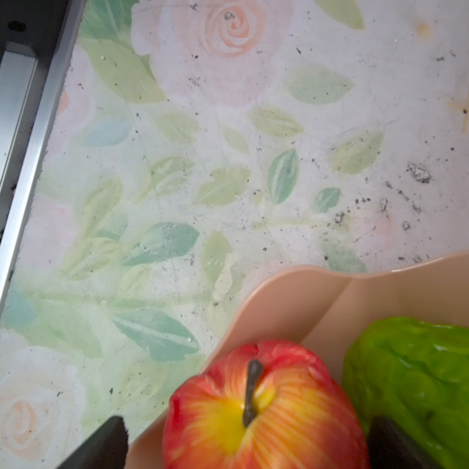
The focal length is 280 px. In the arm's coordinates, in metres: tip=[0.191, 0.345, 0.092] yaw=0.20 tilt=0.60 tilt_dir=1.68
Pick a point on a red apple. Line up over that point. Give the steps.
Red apple: at (266, 446)
Where the gripper would land: (244, 433)
Offset right in the picture ≈ 0.004 m
Offset up in the picture ≈ 0.005 m, ignoring height (the point only appears below the landing spot because of the viewpoint)
Picture right, in the arm's axes = (cos(yaw), sin(yaw)) = (cos(0.20), sin(0.20)) = (0.980, 0.199)
Picture up, in the arm's axes = (-sin(yaw), cos(yaw)) = (-0.199, 0.980)
Move = offset right × picture right + offset up × picture up = 0.004 × (0.980, 0.199) + 0.005 × (-0.199, 0.980) = (0.003, 0.006) m
Goal = tip + move = (0.191, 0.345) + (0.003, 0.006) = (0.194, 0.351) m
Length of the move = √(0.003² + 0.006²) = 0.007 m
Already lined up (within 0.02 m)? 0.007 < 0.02, so yes
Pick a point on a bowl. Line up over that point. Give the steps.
Bowl: at (314, 306)
Where the gripper would land: (244, 433)
Offset right in the picture ≈ 0.033 m
Offset up in the picture ≈ 0.039 m
Picture right, in the arm's axes = (cos(yaw), sin(yaw)) = (cos(0.20), sin(0.20)) = (0.980, 0.199)
Picture up, in the arm's axes = (-sin(yaw), cos(yaw)) = (-0.199, 0.980)
Move = offset right × picture right + offset up × picture up = 0.033 × (0.980, 0.199) + 0.039 × (-0.199, 0.980) = (0.025, 0.045) m
Goal = tip + move = (0.191, 0.345) + (0.025, 0.045) = (0.216, 0.390) m
Length of the move = √(0.025² + 0.045²) = 0.051 m
Already lined up (within 0.02 m)? 0.051 ≥ 0.02, so no
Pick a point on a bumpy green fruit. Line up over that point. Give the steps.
Bumpy green fruit: at (452, 380)
Where the gripper would land: (244, 433)
Offset right in the picture ≈ 0.072 m
Offset up in the picture ≈ 0.015 m
Picture right, in the arm's axes = (cos(yaw), sin(yaw)) = (cos(0.20), sin(0.20)) = (0.980, 0.199)
Picture up, in the arm's axes = (-sin(yaw), cos(yaw)) = (-0.199, 0.980)
Move = offset right × picture right + offset up × picture up = 0.072 × (0.980, 0.199) + 0.015 × (-0.199, 0.980) = (0.068, 0.029) m
Goal = tip + move = (0.191, 0.345) + (0.068, 0.029) = (0.259, 0.374) m
Length of the move = √(0.068² + 0.029²) = 0.074 m
Already lined up (within 0.02 m)? 0.074 ≥ 0.02, so no
